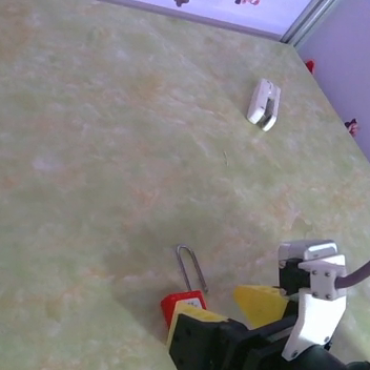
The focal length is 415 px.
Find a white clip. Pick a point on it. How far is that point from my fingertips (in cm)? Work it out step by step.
Where the fingertips would meet: at (168, 347), depth ≈ 9.5 cm
White clip: at (264, 103), depth ≈ 64.8 cm
Ahead = object depth − fingertip depth = 64.8 − 9.5 = 55.3 cm
Right of the fingertips ≈ 15.7 cm
Down from the fingertips ≈ -21.0 cm
Total distance = √(ahead² + right² + down²) = √(55.3² + 15.7² + (-21.0)²) = 61.2 cm
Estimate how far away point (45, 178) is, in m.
0.42
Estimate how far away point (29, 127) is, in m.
0.44
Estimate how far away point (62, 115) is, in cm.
47.5
